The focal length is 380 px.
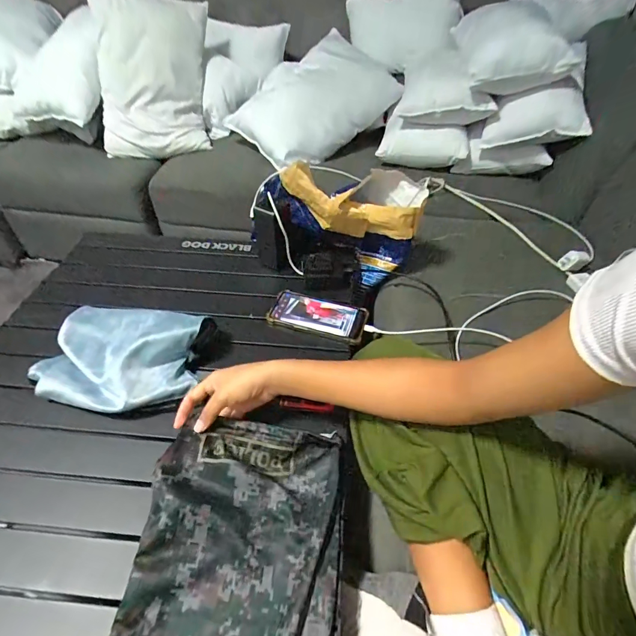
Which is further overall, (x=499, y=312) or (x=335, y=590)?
(x=499, y=312)

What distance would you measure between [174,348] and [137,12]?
1032mm

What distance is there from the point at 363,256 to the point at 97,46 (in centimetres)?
99.5

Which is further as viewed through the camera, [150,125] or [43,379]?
[150,125]

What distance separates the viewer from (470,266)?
2.839ft

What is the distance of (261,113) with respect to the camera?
4.143 feet

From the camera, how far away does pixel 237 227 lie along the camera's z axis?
45.70 inches

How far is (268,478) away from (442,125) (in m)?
1.012

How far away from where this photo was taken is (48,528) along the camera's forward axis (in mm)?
430

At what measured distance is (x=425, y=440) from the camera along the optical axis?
43.6 cm

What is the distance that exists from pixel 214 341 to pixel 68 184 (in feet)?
3.241

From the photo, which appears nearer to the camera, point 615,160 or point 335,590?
point 335,590

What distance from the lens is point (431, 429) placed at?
43.5 centimetres

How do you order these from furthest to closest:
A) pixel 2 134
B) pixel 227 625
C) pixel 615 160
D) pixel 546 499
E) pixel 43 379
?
pixel 2 134
pixel 615 160
pixel 43 379
pixel 546 499
pixel 227 625

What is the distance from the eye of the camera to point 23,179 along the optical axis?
48.60 inches

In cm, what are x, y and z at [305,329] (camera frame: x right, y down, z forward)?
(-2.2, 2.0, 63.8)

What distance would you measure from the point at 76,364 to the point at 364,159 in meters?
0.975

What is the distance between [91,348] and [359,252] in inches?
20.04

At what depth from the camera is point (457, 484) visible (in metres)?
0.419

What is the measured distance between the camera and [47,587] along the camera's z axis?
1.286ft

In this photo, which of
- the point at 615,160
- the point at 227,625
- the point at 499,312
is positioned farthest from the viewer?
the point at 615,160

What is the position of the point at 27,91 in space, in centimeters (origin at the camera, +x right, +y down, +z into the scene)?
(-90.9, -70.9, 118.0)

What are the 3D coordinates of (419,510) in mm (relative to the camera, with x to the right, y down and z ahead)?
(113, 215, 421)
